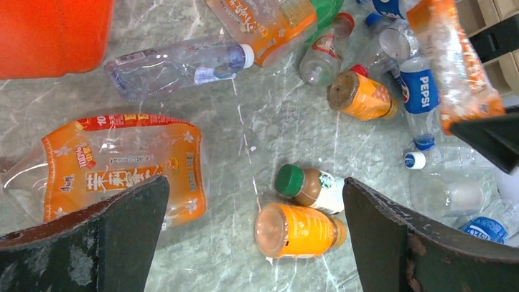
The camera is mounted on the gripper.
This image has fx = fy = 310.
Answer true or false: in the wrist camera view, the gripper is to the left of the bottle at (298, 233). true
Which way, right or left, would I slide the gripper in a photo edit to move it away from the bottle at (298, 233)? left
